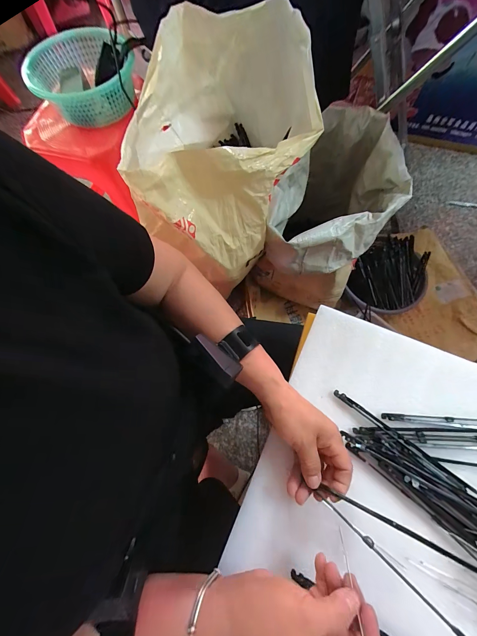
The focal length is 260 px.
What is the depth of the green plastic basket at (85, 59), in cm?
61.4
